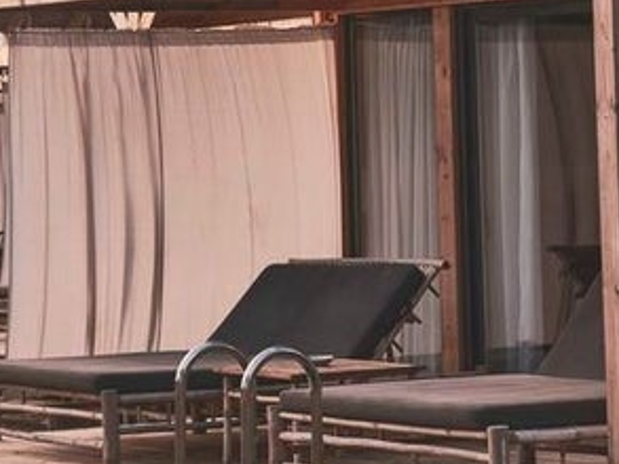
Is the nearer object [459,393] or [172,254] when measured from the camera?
[459,393]

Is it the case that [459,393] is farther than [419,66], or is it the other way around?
[419,66]

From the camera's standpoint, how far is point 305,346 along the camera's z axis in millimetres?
13108

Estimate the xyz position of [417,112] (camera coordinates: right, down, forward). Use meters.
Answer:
(0.49, -0.54, 14.66)

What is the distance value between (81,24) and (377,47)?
7.20 feet

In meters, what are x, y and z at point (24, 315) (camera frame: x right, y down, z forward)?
(-1.29, 0.38, 14.53)

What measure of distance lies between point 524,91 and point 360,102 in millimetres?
894

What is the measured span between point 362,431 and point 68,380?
124cm

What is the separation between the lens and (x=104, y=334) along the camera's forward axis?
48.2 feet

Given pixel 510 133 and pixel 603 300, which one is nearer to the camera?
pixel 603 300

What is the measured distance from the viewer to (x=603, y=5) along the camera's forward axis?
10.2 metres

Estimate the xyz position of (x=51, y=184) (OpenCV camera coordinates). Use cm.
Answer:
(-116, -21, 1445)

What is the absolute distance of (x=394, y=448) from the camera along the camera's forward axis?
10.7m

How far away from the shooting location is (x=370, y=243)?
585 inches

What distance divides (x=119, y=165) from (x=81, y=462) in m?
1.95

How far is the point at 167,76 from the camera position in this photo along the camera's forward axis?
14653mm

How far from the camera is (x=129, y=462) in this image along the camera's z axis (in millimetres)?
12988

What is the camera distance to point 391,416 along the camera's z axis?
10.7 metres

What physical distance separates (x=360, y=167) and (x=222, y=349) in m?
4.00

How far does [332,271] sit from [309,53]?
5.59 ft

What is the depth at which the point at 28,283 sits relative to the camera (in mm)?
14508
